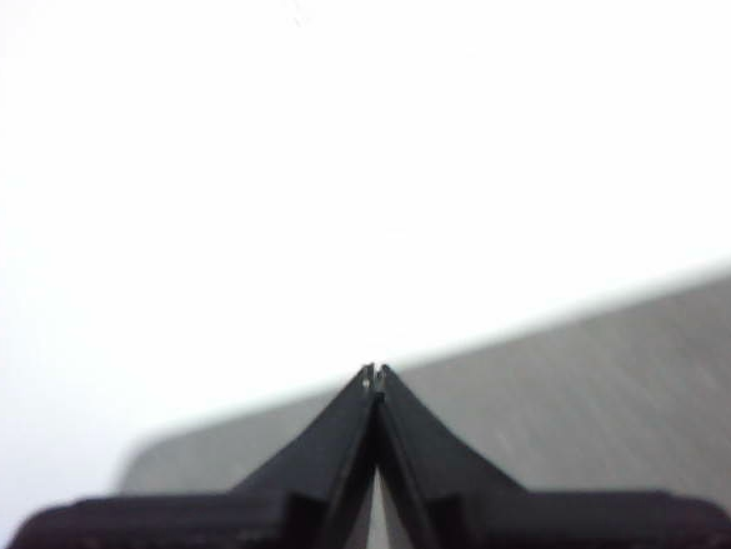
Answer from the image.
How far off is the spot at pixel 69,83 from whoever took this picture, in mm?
The camera is 640 millimetres from the spot at pixel 69,83.
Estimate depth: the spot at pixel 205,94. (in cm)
Somewhere near 65.8 centimetres.
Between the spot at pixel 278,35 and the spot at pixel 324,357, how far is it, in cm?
Best guess: 44.1 centimetres.
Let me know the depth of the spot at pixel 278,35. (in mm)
638 millimetres or so.
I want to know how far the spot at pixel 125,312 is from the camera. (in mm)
That's 764 millimetres.
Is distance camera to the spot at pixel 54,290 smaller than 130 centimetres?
Yes.
